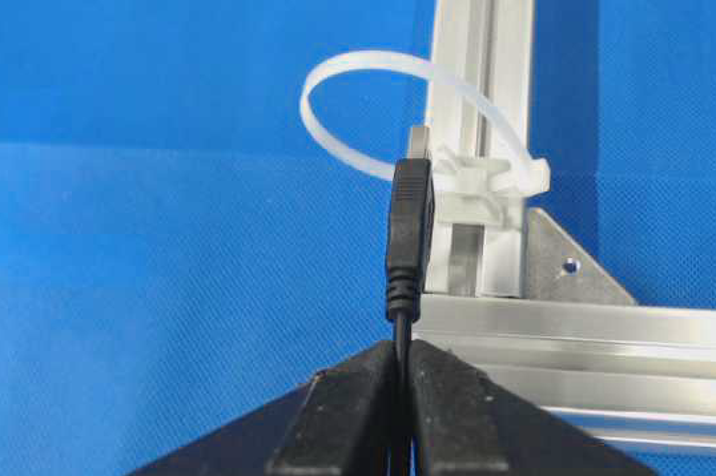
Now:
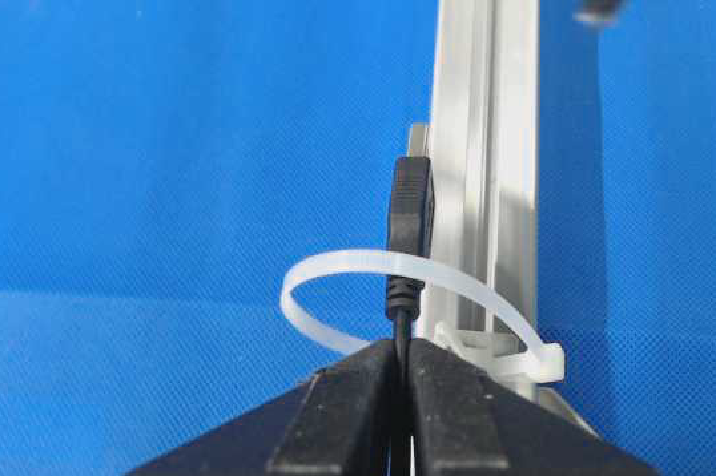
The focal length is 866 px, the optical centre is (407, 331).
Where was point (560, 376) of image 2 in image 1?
[547, 189]
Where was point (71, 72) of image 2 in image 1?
out of view
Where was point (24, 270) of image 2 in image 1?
[76, 128]
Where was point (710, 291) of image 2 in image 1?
[693, 141]
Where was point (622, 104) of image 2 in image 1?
out of view
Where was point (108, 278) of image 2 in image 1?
[150, 134]
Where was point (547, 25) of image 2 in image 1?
out of view
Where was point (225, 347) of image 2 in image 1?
[254, 191]
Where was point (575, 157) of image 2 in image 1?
[574, 27]
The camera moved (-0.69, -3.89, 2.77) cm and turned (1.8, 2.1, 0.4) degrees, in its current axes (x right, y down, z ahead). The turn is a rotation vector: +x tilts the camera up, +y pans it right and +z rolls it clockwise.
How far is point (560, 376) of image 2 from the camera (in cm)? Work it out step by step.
In image 1: (547, 189)
Lens distortion: small
Without the rotation = (547, 189) rotated by (-1.8, -2.1, -0.4) degrees = (513, 217)
Disparity in y = 217 - 376 = -159 px
Pixels from centre = 217 - 331 = -114 px
Depth = (focal length * move down - pixels from centre * move ahead) / disparity = (866 * (-3.89) - (-114) * 2.77) / (-159) = (-3368.74 - (-315.78)) / (-159) = -3052.96 / (-159) = 19.2 cm
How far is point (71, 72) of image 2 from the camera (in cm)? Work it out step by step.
In image 1: out of view, so can't triangulate
Depth by eye ~ 28.3 cm
